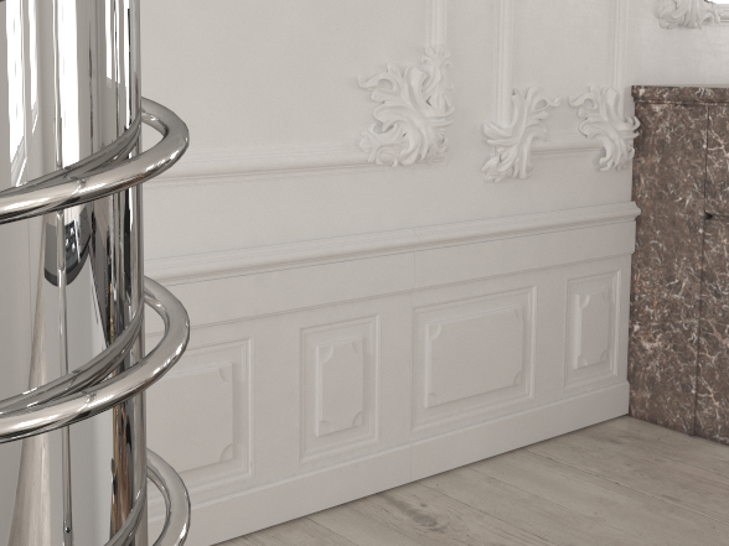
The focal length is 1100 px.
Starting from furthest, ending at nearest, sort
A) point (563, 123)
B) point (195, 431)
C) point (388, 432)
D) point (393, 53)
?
point (563, 123)
point (388, 432)
point (393, 53)
point (195, 431)

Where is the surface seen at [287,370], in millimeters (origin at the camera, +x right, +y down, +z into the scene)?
(-220, 275, 3128)

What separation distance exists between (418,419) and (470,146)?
880 mm

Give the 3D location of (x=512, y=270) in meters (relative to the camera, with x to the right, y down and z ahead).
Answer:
(0.49, -0.01, 3.66)

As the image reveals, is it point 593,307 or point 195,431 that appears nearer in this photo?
point 195,431

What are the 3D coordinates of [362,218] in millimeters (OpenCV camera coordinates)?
(-6, -162, 3236)

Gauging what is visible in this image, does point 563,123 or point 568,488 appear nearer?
point 568,488

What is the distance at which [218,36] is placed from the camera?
2822mm

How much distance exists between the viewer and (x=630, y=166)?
13.2 ft

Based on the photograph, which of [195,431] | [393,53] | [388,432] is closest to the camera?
[195,431]

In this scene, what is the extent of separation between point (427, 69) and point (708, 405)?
1.61 meters

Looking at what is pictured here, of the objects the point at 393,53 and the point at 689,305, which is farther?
the point at 689,305

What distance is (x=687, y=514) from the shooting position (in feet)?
10.9

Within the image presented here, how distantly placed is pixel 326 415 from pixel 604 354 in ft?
4.24

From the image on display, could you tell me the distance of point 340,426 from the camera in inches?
129

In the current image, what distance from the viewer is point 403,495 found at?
3415 mm

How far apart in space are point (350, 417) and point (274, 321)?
43 cm

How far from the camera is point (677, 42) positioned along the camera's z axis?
4.10 metres

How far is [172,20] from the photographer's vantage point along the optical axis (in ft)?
8.96

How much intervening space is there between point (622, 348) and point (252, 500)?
1677mm

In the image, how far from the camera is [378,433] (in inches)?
134

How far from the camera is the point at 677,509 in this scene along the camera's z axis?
334cm

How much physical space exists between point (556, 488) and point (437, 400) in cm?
45
